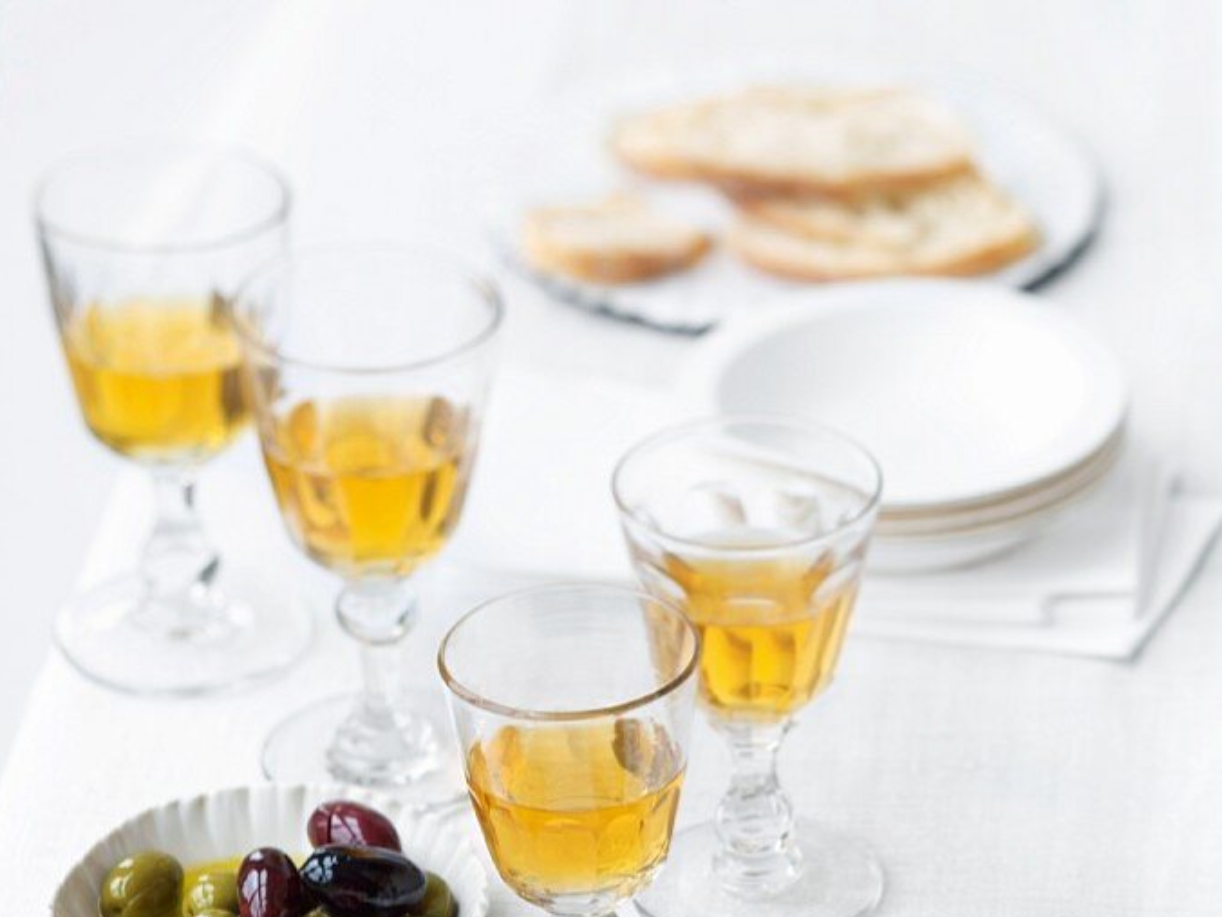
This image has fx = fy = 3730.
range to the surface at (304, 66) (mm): 1495
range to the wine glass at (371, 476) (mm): 1026
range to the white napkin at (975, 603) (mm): 1147
